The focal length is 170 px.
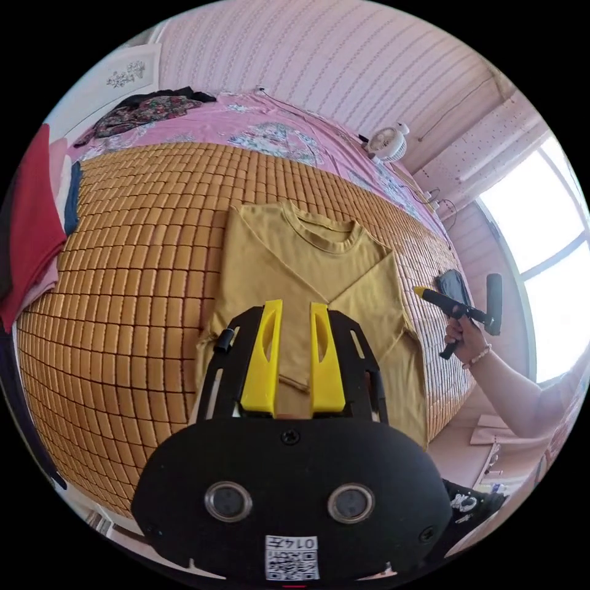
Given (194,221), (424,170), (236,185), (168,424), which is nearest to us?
(168,424)

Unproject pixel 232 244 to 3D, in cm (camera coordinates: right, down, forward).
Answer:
(-13.2, -11.7, 33.3)

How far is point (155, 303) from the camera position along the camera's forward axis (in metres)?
0.238

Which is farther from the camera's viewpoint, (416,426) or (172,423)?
(416,426)

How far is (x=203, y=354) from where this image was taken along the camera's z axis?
0.246 metres

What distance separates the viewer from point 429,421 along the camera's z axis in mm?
398

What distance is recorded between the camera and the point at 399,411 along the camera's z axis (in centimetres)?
35.6

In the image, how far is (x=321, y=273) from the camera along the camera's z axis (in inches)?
15.84

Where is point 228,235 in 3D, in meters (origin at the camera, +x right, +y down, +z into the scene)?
(-0.142, -0.138, 0.335)

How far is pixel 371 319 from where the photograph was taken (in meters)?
0.418

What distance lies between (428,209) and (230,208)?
1.637 metres

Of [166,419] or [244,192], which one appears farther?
[244,192]

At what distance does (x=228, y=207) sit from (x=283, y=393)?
41.2cm

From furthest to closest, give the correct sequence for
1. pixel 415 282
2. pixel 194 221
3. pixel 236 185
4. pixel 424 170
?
pixel 424 170 > pixel 415 282 > pixel 236 185 > pixel 194 221

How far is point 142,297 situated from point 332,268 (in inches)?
16.30

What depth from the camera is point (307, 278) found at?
1.252 ft

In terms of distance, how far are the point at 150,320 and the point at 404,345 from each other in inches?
23.49

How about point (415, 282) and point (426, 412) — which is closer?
point (426, 412)

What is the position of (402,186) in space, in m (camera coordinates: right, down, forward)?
(0.841, -0.903, 1.034)

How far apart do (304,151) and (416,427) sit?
113.7 centimetres

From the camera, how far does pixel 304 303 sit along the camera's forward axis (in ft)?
1.176

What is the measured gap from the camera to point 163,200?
292 mm

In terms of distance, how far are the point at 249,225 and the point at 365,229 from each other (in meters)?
0.379
